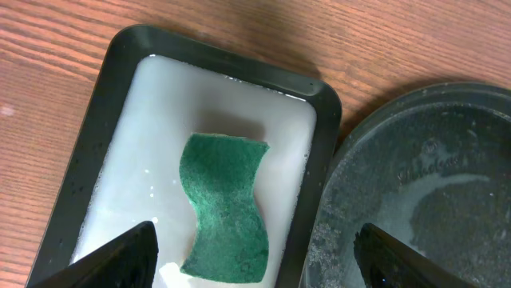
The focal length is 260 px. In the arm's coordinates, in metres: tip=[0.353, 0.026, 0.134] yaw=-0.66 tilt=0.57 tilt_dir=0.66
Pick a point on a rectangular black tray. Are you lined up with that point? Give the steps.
Rectangular black tray: at (142, 40)
Where the gripper would land: (234, 200)
Offset right in the image ≈ -0.076 m
Offset up in the image ≈ 0.127 m
Image right, in the arm's axes = (cos(yaw), sin(yaw)) = (cos(-0.66), sin(-0.66)) = (0.790, -0.613)
Image up, in the arm's axes = (-sin(yaw), cos(yaw)) = (0.613, 0.790)
Move = offset right * image right + offset up * image up = -0.076 * (0.790, -0.613) + 0.127 * (0.613, 0.790) = (0.018, 0.147) m
Goal = tip + move = (0.353, 0.026) + (0.018, 0.147) = (0.371, 0.173) m
Distance to move = sqrt(0.018^2 + 0.147^2) = 0.148 m
Lined up (within 0.02 m)? 0.148 >= 0.02, so no
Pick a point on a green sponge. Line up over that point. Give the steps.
Green sponge: at (220, 158)
Where the gripper would land: (234, 200)
Offset right in the image ≈ -0.011 m
Offset up in the image ≈ 0.032 m
Image right, in the arm's axes = (cos(yaw), sin(yaw)) = (cos(-0.66), sin(-0.66)) = (0.790, -0.613)
Image up, in the arm's axes = (-sin(yaw), cos(yaw)) = (0.613, 0.790)
Move = offset right * image right + offset up * image up = -0.011 * (0.790, -0.613) + 0.032 * (0.613, 0.790) = (0.011, 0.032) m
Goal = tip + move = (0.353, 0.026) + (0.011, 0.032) = (0.364, 0.058) m
Distance to move = sqrt(0.011^2 + 0.032^2) = 0.034 m
Lined up to begin with (within 0.02 m)? 0.034 >= 0.02, so no
